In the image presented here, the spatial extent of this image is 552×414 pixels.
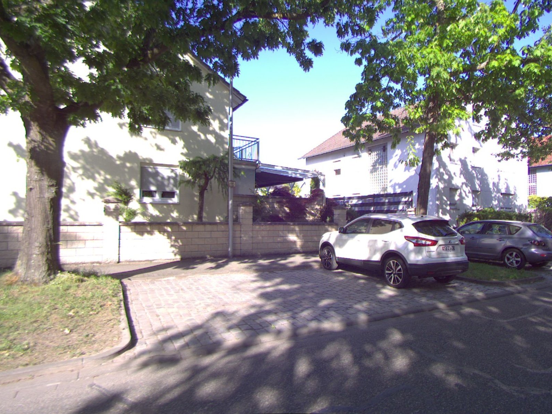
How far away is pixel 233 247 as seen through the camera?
11.3 metres

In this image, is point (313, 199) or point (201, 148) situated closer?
point (201, 148)

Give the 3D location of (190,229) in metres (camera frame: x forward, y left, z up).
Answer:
(10.74, 2.66, -0.68)

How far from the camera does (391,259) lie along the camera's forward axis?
24.9ft

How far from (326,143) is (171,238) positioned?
74.8ft

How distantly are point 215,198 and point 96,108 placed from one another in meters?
7.14

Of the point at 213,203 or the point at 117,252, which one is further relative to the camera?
the point at 213,203

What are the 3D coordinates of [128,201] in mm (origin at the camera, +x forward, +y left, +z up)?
(12063, 5113, 161)

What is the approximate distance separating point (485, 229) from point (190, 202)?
10718 millimetres

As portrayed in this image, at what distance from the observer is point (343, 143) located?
87.6 ft

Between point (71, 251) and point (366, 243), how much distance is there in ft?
25.3

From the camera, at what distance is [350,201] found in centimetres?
1951

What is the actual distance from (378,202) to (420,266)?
11.0 metres

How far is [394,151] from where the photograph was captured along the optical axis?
22940 mm

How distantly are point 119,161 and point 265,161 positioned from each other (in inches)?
228

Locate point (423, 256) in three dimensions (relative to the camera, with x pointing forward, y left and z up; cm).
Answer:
(695, -308, -100)

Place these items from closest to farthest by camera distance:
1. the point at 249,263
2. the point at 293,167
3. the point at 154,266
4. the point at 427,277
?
the point at 427,277, the point at 154,266, the point at 249,263, the point at 293,167

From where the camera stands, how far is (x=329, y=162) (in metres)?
29.1

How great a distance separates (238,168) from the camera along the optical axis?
1296cm

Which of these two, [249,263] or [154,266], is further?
[249,263]

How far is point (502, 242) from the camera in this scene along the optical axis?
10.4 meters

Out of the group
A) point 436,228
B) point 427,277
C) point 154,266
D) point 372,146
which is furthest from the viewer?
point 372,146

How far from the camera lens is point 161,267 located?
8776 mm
